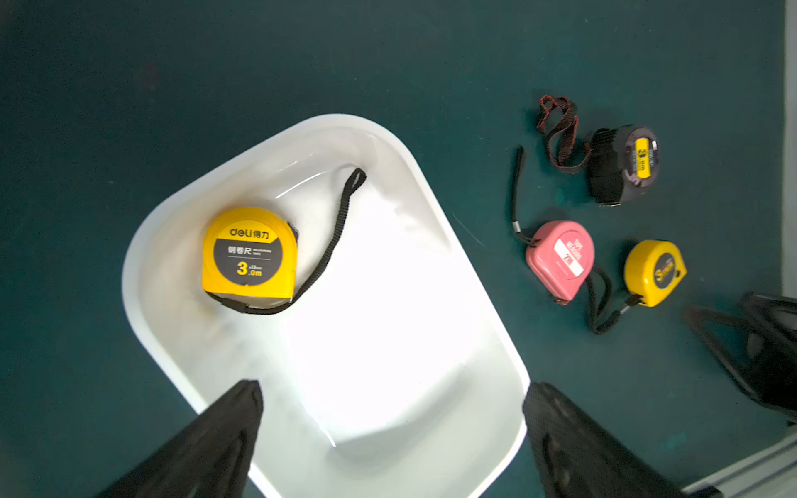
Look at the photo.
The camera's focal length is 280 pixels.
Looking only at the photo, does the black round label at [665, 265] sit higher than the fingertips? Yes.
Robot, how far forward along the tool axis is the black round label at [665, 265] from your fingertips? Approx. 17.4 cm.
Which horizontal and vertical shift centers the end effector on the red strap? 15.7 cm to the right and 5.9 cm up in the gripper's frame.
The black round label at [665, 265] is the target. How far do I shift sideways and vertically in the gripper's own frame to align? The alignment correction needed for the black round label at [665, 265] in the end effector's frame is 26.9 cm to the right and 5.6 cm down.
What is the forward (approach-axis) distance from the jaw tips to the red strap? About 20.9 cm, forward only.
